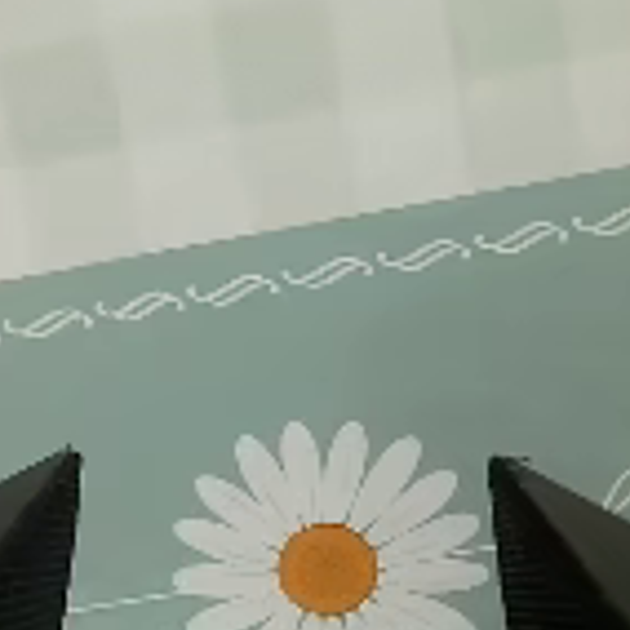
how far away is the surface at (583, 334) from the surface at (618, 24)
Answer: 10.9 centimeters
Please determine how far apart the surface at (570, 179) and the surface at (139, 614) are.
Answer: 23.2 centimeters
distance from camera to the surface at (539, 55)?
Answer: 37.2 centimeters
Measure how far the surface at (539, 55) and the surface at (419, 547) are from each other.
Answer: 18.7 centimeters
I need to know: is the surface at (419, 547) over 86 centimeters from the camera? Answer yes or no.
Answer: no
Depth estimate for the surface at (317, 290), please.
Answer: 38.9 centimeters
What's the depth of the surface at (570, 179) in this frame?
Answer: 38.0 centimeters
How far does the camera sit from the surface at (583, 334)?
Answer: 38.9 centimeters
